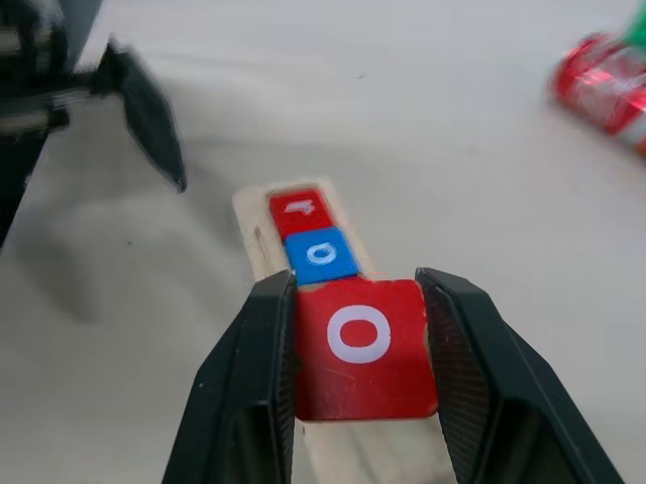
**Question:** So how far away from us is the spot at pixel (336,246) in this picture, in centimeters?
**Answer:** 19.7

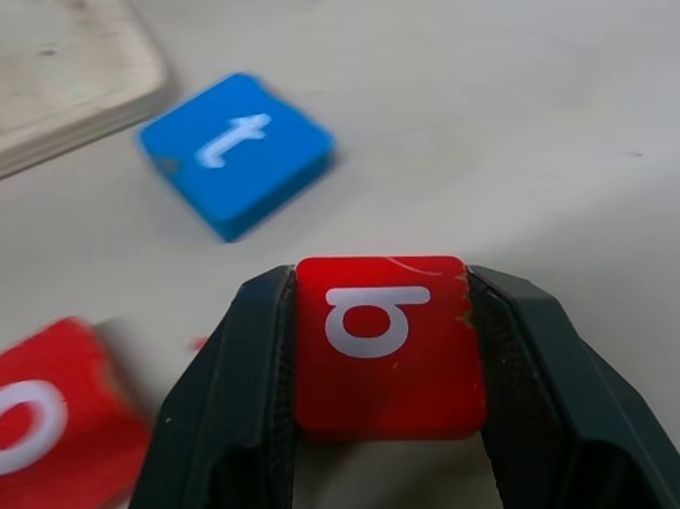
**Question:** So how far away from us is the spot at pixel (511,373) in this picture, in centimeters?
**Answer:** 7.4

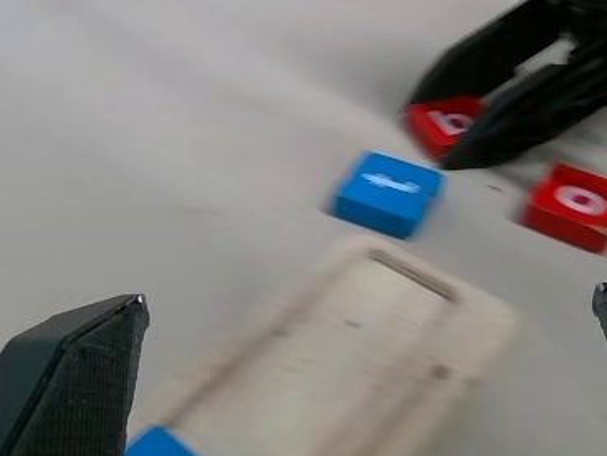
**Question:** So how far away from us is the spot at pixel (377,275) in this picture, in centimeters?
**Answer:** 21.2

